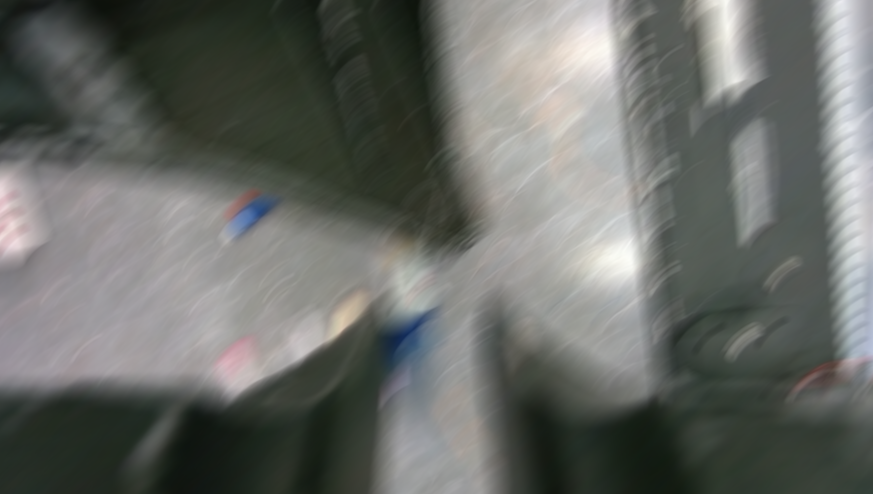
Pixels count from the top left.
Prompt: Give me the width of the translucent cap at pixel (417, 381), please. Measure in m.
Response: 0.012 metres

